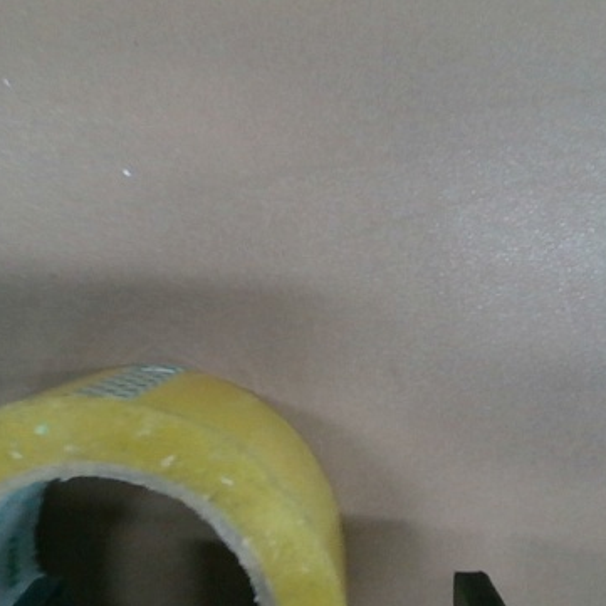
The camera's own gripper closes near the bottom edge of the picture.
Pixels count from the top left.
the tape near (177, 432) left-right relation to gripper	left
